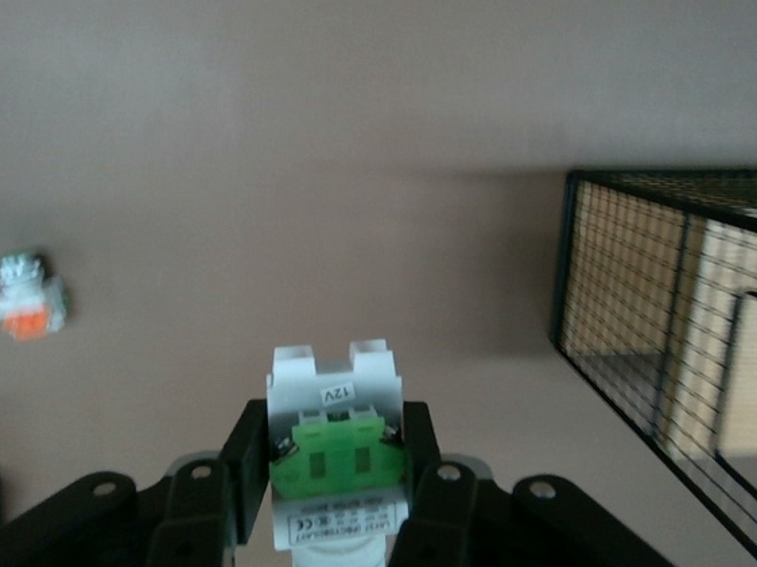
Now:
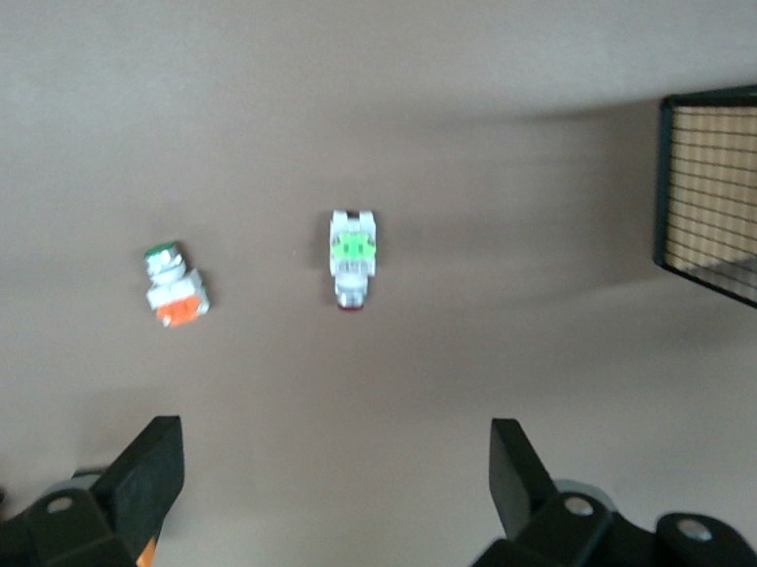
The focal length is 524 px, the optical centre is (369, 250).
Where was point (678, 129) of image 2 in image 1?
[580, 206]
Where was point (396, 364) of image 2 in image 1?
hidden
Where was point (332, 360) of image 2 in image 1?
[192, 389]
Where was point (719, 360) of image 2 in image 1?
[612, 452]
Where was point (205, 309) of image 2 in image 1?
[57, 325]
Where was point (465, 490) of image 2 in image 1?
hidden
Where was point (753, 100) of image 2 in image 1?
[630, 192]
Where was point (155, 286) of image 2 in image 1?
[7, 290]
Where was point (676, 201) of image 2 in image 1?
[573, 281]
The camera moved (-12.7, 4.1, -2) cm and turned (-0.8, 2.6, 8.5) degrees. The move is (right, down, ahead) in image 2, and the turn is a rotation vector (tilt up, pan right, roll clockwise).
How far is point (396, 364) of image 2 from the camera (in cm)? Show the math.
Match in image 1: hidden, so can't triangulate
Depth: about 49.6 cm
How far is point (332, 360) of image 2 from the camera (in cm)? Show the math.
Match in image 1: (192, 389)
Lens distortion: small
With the camera's turn undone = (192, 389) rotated by (0.8, -2.6, -8.5) degrees = (188, 410)
Parallax in x = 188 - 332 = -144 px
Pixels from centre = 188 - 369 = -181 px
Depth = (focal length * move right - pixels from centre * move ahead) / parallax = (524 * (-12.7) - (-181) * (-2)) / (-144) = (-6654.8 - 362) / (-144) = -7016.8 / (-144) = 48.7 cm
